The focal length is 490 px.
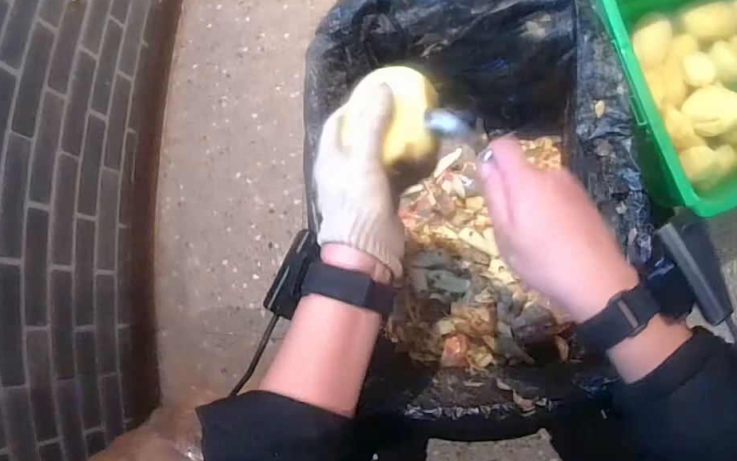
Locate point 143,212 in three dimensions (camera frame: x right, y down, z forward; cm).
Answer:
(-47.4, -2.1, 96.1)

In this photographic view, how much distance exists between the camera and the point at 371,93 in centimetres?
32.9

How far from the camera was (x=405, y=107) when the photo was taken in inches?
13.26

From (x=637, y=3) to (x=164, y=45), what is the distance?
38.66 inches

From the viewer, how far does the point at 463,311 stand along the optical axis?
63.7 cm

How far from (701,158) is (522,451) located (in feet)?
1.903

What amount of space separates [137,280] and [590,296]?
0.878 meters

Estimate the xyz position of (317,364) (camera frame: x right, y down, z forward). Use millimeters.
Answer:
(-35, 90, 323)

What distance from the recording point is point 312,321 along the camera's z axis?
32.3 cm

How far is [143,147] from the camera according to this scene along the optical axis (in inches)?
38.06

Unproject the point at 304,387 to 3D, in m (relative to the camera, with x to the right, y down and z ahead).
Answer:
(-0.045, 0.108, 0.321)

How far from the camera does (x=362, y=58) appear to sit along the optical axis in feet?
1.991

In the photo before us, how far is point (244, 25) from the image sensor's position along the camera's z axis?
3.259 ft

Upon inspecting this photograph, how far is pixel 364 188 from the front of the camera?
322 millimetres

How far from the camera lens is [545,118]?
0.774m
